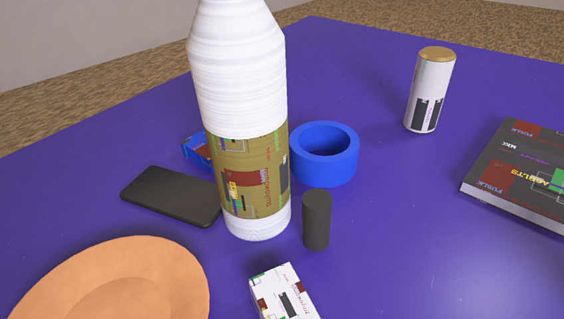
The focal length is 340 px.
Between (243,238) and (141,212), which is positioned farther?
(141,212)

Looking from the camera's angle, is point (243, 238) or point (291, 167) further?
point (291, 167)

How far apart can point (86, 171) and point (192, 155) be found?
16.9 cm

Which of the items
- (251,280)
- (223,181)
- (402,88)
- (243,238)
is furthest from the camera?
(402,88)

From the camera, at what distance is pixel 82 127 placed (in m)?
0.63

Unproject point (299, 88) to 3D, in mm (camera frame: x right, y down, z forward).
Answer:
(37, -151, 717)

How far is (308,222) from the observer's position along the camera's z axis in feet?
1.22

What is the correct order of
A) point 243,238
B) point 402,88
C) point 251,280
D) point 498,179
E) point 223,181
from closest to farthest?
point 251,280 → point 223,181 → point 243,238 → point 498,179 → point 402,88

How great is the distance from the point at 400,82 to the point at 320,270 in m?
0.49

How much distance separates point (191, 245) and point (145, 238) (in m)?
0.05

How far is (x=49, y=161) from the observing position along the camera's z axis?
55.7 centimetres

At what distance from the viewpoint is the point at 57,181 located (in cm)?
51.7

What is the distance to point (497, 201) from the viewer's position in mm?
437

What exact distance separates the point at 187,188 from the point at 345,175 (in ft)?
0.74

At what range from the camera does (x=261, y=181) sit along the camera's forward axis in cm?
35.5

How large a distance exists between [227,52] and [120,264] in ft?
0.91

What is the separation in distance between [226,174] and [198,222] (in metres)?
0.11

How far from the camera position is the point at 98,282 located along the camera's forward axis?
0.38 m

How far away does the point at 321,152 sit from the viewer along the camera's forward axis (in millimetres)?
545

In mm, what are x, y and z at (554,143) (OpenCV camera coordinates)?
(409, -24, 509)

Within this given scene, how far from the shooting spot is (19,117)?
7.467 feet

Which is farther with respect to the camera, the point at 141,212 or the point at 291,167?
the point at 291,167

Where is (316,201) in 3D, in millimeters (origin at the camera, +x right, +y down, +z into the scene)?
(37, 45, 364)
